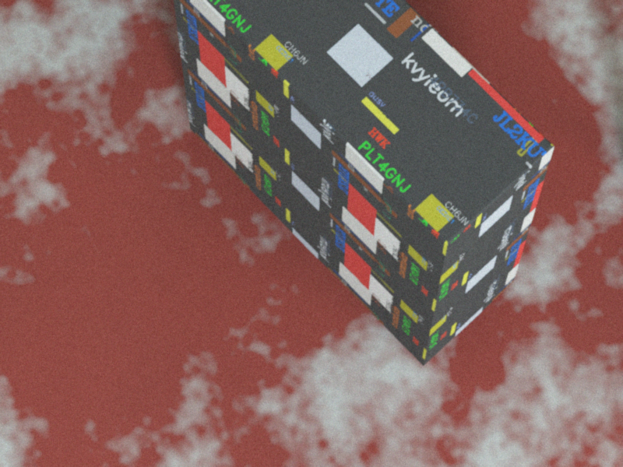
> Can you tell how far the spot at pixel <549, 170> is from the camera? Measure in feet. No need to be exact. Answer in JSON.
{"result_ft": 4}
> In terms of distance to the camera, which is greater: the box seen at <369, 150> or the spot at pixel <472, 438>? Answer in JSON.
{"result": "spot at pixel <472, 438>"}
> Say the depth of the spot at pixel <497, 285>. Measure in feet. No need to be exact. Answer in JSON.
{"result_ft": 4}
